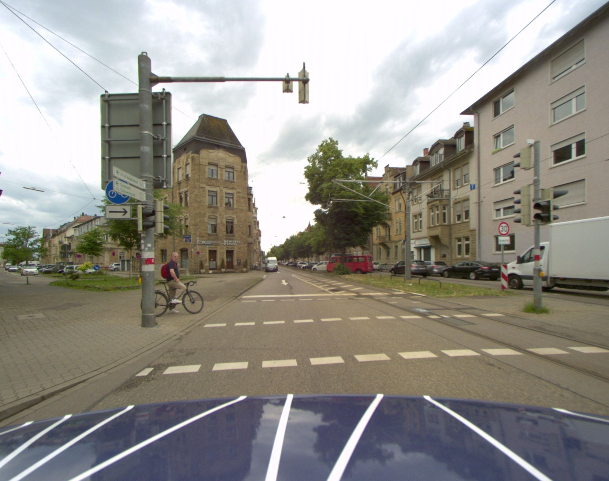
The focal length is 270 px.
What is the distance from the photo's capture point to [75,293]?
12060mm

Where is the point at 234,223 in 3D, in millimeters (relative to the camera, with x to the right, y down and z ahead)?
(-9562, -2182, 35403)

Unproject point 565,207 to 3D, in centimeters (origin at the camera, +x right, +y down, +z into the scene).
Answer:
(1717, -209, 1879)

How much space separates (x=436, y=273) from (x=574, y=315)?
1754cm

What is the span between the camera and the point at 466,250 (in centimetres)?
2739

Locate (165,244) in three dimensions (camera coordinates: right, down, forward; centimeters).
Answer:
(-1966, 51, 3641)

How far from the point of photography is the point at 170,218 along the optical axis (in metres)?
19.1

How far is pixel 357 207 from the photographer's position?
22.4m

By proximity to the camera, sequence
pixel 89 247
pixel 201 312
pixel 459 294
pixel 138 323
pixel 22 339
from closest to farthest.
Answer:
pixel 22 339 < pixel 138 323 < pixel 201 312 < pixel 459 294 < pixel 89 247

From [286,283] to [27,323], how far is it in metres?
13.3

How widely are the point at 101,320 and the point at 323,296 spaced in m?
8.57

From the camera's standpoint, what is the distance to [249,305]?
378 inches

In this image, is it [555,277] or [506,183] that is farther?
[506,183]

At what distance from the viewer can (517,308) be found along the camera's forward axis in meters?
8.90

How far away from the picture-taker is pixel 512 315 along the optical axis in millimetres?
7895

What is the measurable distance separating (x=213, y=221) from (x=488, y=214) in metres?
29.4

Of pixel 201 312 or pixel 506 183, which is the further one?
pixel 506 183

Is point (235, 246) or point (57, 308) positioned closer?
point (57, 308)

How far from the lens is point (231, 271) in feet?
113

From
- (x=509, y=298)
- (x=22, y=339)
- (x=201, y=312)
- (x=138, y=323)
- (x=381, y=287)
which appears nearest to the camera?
(x=22, y=339)

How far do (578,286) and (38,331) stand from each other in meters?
18.0

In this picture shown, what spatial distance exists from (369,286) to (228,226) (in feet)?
79.9

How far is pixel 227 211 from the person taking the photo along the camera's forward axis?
34.8m
